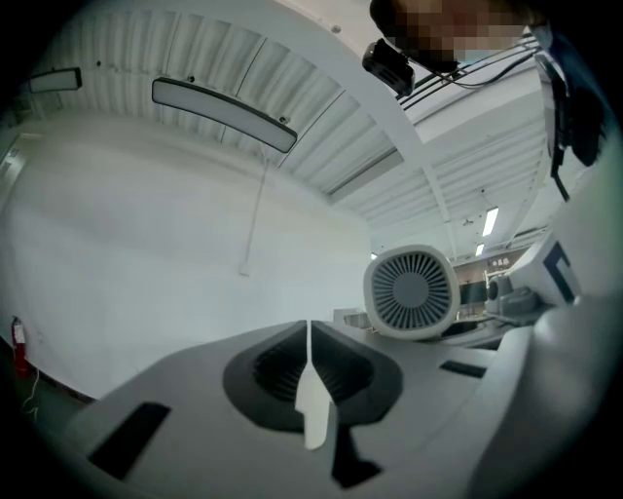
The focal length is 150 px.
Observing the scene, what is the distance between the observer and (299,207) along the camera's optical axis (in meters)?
1.716

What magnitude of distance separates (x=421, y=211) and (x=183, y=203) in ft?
11.076

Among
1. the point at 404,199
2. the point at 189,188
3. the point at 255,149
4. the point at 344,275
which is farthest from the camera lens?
the point at 404,199

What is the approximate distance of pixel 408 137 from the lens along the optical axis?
1005mm

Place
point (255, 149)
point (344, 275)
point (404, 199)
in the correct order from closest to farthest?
point (255, 149), point (344, 275), point (404, 199)

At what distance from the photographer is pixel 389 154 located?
4.573 feet

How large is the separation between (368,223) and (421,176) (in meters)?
1.324

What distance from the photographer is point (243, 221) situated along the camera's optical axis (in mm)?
1235

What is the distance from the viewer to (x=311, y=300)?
56.84 inches

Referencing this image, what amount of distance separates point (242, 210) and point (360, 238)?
6.143ft

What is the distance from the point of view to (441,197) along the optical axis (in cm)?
171.2

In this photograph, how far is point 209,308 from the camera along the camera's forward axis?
0.881m

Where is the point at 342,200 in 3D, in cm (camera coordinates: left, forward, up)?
(-43.1, 199.8, 69.8)

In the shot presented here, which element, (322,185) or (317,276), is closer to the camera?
(317,276)

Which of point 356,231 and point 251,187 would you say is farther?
point 356,231

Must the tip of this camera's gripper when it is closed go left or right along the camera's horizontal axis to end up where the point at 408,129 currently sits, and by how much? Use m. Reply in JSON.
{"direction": "right", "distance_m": 0.831}

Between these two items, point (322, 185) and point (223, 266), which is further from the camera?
point (322, 185)

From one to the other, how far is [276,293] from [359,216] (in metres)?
2.087

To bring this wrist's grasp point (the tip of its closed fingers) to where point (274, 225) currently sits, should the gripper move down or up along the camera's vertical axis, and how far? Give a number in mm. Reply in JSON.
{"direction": "up", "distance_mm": 292}

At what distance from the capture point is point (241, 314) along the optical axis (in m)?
1.008

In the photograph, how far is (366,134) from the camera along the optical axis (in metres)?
1.209

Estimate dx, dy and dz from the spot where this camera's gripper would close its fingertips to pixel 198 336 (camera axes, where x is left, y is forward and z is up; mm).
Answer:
(786, 658, -545)

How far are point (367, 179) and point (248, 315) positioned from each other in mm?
1914

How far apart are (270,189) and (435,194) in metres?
2.268

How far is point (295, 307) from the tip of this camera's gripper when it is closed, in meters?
1.300

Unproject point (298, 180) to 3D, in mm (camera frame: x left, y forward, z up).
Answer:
(178, 1847, 917)

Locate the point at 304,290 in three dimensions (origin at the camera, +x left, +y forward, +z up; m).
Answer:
(0.075, 1.419, -0.411)
